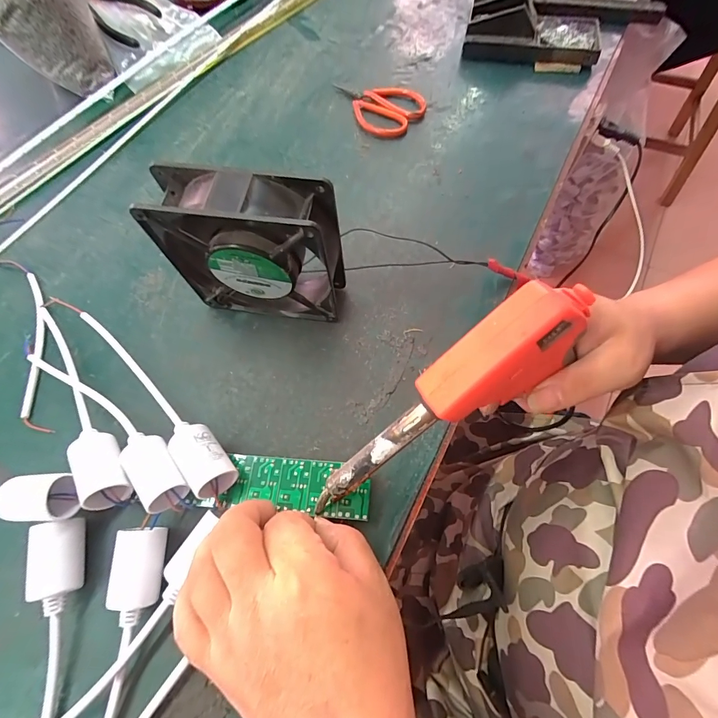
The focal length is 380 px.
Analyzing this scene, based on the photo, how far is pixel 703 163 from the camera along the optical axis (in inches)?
51.46

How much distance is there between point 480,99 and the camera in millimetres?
437

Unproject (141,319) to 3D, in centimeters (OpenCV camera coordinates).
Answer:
(-19.2, -3.5, 33.4)

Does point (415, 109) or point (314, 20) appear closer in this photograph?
point (415, 109)

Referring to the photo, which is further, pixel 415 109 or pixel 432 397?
pixel 415 109

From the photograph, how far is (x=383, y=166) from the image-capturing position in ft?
1.305

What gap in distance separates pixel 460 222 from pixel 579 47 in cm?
29.4

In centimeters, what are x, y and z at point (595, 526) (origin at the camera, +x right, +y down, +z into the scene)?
(15.1, 10.7, 24.1)

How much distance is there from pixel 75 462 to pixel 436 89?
51.7 cm

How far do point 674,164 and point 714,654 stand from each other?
1630 millimetres

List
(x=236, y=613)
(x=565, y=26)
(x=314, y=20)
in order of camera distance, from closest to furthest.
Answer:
1. (x=236, y=613)
2. (x=565, y=26)
3. (x=314, y=20)

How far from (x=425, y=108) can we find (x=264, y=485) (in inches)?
16.94

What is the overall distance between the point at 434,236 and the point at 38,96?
1.823ft

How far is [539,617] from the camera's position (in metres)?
0.244

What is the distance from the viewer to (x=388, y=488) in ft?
0.872

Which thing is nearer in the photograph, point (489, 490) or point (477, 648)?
point (477, 648)

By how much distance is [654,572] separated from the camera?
17.4cm

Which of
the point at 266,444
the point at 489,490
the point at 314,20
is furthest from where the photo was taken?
the point at 314,20

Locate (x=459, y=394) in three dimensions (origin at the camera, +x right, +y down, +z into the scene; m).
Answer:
(0.050, 0.018, 0.187)

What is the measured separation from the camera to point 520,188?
14.68 inches

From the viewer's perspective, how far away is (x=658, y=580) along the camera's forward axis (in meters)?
0.170

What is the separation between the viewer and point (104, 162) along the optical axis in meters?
0.424

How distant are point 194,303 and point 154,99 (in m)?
0.319
